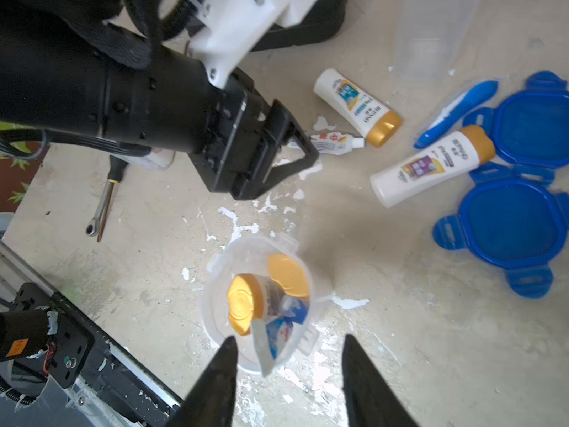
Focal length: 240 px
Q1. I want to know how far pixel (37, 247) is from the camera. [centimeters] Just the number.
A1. 45.7

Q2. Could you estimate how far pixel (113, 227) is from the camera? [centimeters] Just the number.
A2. 40.7

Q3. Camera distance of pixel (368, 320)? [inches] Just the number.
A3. 10.2

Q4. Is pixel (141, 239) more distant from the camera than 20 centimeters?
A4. Yes.

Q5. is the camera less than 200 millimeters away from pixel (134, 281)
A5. No.

